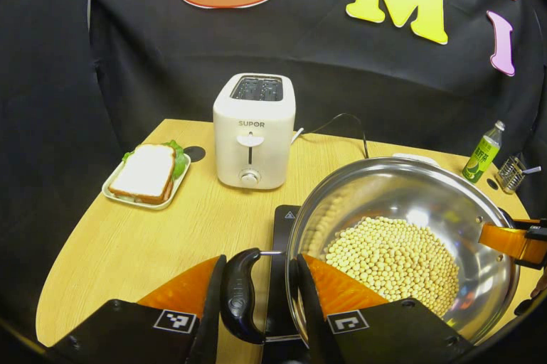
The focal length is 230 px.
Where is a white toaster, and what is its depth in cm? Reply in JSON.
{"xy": [252, 130], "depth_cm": 29.3}
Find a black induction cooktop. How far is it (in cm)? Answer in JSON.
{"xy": [281, 229], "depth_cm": 26.9}
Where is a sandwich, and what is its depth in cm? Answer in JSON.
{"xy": [146, 176], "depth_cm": 31.6}
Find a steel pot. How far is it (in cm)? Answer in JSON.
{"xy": [441, 201], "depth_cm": 20.3}
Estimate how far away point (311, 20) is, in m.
0.438
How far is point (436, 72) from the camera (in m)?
0.488
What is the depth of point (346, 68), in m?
0.512
